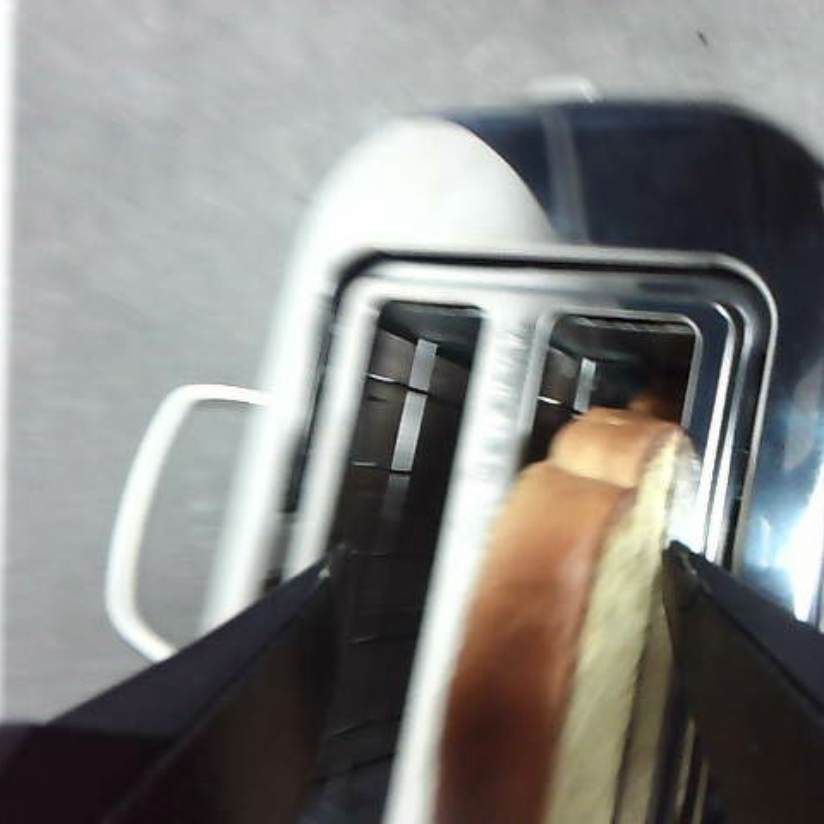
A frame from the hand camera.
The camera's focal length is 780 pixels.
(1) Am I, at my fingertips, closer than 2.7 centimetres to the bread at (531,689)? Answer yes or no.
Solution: yes
